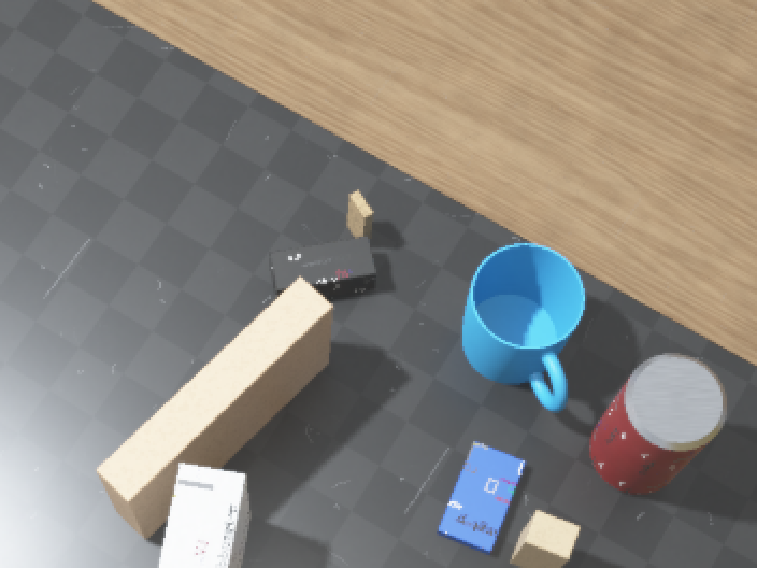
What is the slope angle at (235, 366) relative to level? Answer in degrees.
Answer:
0
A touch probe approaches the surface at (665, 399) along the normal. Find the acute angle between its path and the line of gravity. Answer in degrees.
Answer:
0
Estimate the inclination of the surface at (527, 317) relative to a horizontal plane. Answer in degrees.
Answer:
0
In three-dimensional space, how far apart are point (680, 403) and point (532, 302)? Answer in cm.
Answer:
18.0
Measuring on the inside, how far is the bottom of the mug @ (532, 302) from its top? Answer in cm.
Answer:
8.2
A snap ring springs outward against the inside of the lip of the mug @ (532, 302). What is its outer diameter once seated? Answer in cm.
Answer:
7.5
